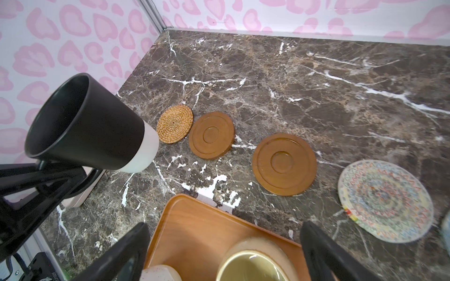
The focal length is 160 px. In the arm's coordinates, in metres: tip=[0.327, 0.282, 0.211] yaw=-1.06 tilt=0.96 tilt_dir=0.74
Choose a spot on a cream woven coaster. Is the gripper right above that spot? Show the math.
Cream woven coaster: at (175, 120)
Going straight down, the gripper lands at: (258, 225)
Gap right in the picture ≈ -0.188 m
Gap up in the picture ≈ 0.228 m
Picture right, in the arm's axes = (cos(yaw), sin(yaw)) = (cos(-1.06), sin(-1.06)) = (0.489, -0.872)
Picture up, in the arm's axes = (-sin(yaw), cos(yaw)) = (0.872, 0.489)
Move = gap right × picture right + gap up × picture up = -0.188 × (0.489, -0.872) + 0.228 × (0.872, 0.489) = (0.107, 0.275) m
Goal = tip + move = (0.327, 0.282) + (0.107, 0.275) = (0.434, 0.557) m
Length of the move = √(0.107² + 0.275²) = 0.295 m
Lined up (within 0.02 m)? 0.295 ≥ 0.02, so no
